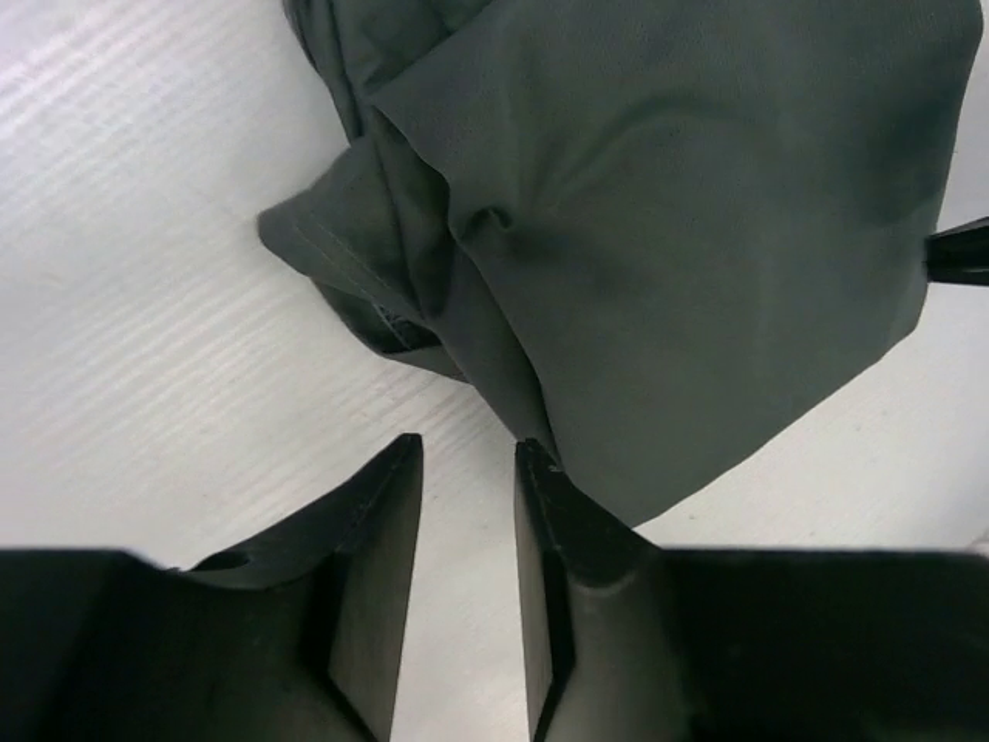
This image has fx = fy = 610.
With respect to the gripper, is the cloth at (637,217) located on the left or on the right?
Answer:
right
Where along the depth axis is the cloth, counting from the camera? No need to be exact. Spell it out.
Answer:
eighteen centimetres
